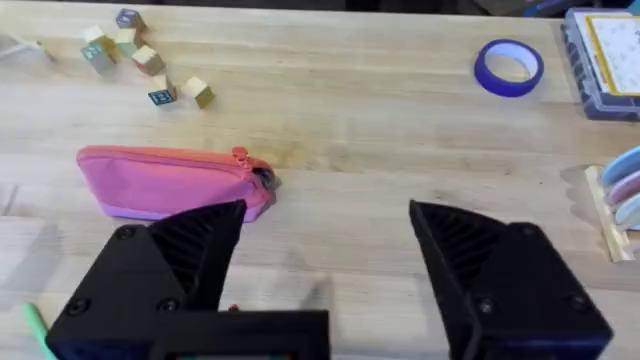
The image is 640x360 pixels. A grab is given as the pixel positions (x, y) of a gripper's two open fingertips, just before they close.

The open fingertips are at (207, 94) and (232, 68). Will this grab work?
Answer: No

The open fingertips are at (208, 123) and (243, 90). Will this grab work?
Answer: No

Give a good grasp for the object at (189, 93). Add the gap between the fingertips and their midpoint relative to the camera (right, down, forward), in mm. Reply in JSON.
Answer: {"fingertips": [[185, 110], [213, 84]], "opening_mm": 60, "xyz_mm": [-190, -117, 557]}

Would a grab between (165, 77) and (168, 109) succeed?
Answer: Yes

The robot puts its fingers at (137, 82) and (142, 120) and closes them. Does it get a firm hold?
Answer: No

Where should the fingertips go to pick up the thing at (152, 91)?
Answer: [[145, 103], [181, 85]]

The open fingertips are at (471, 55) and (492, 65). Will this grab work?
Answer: Yes

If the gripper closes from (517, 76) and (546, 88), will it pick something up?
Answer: Yes

